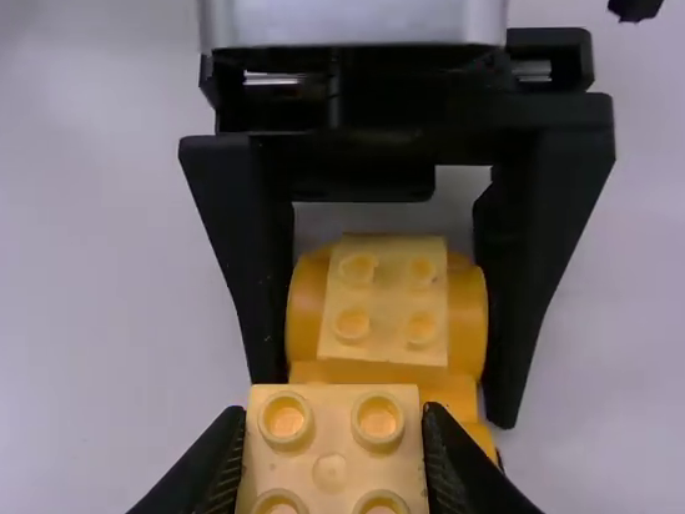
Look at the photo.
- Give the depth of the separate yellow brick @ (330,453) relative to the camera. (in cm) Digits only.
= 8.5
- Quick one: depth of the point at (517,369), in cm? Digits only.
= 12.9
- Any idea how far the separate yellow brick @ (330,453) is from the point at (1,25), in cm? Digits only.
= 34.6
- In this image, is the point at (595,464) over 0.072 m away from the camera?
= yes
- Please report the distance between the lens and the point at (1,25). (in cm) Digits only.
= 29.4
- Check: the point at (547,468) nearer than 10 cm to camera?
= no
